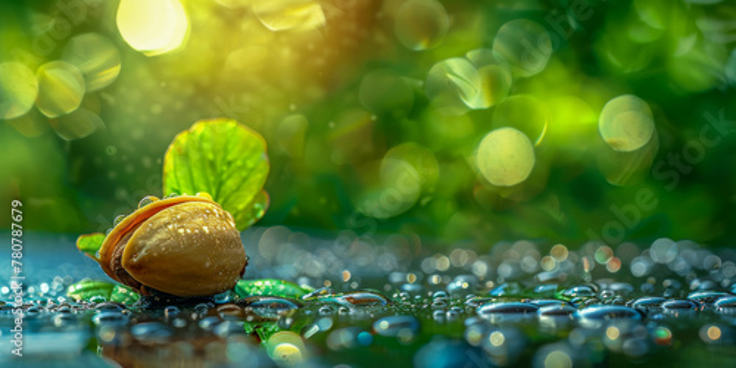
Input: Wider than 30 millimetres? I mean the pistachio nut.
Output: No
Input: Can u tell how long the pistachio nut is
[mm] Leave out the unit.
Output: 19
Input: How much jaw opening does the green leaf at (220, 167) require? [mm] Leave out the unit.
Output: 11
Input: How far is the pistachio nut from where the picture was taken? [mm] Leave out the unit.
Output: 124
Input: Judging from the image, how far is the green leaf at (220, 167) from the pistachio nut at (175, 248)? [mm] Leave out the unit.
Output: 21
